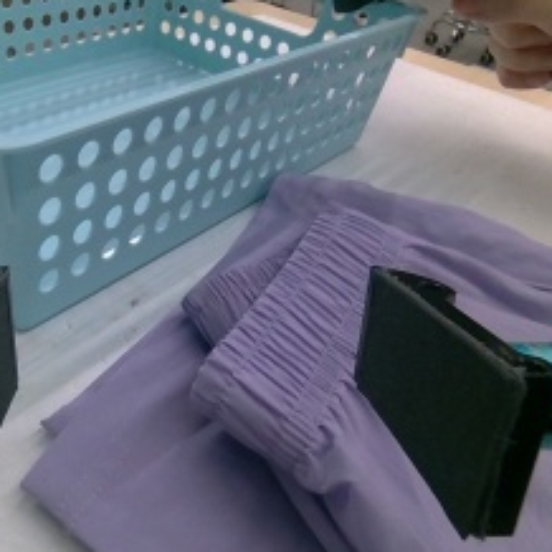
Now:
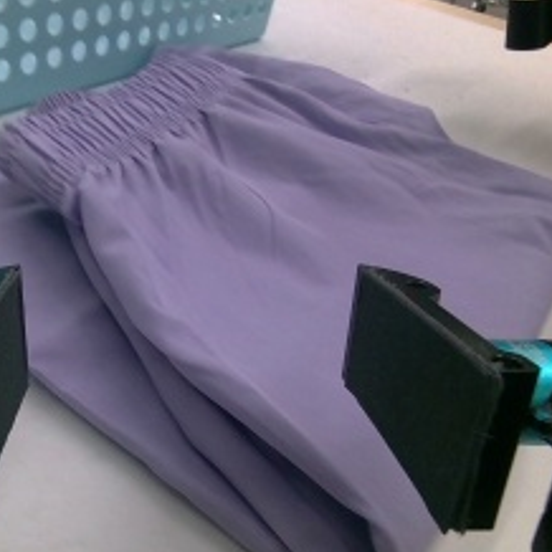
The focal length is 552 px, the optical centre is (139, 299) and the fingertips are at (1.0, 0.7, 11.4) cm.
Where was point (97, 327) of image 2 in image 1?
out of view
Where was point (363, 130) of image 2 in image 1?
[545, 302]
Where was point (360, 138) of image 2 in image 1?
[544, 312]
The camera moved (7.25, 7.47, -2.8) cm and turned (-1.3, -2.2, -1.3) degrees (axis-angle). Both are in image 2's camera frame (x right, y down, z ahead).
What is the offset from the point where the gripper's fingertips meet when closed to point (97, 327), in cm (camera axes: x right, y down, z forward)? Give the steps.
Match in image 1: out of view, so can't triangulate
Depth by eye ≈ 16.6 cm
Right of the camera = (x - centre x) * depth / focal length = (97 - 139) * 16.6 / 552 = -1.3 cm
Down from the camera = (y - centre y) * depth / focal length = (327 - 299) * 16.6 / 552 = 0.8 cm
Offset = (right, down, depth) - fingertips = (-1.3, 0.8, 16.6) - (1.0, 0.7, 11.4) = (-2.3, 0.1, 5.2) cm
Is that point where the fingertips would close? no
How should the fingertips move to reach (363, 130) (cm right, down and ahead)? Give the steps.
Match in image 1: (545, 302)
Lens distortion: small
With the camera's turn undone = (545, 302) rotated by (1.3, 2.2, 1.3) degrees = (579, 299)
Parallax in x = 579 - 363 = 216 px
Pixels from centre = 579 - 139 = 440 px
Depth = (focal length * move right - pixels from centre * move ahead) / parallax = (552 * 7.25 - 440 * (-2.8)) / 216 = (4002 - (-1232)) / 216 = 5234 / 216 = 24.2 cm
Right of the camera = (x - centre x) * depth / focal length = (363 - 139) * 24.2 / 552 = 9.8 cm
Down from the camera = (y - centre y) * depth / focal length = (130 - 299) * 24.2 / 552 = -7.4 cm
Offset = (right, down, depth) - fingertips = (9.8, -7.4, 24.2) - (1.0, 0.7, 11.4) = (8.8, -8.1, 12.8) cm
Is that point where the fingertips would close? no
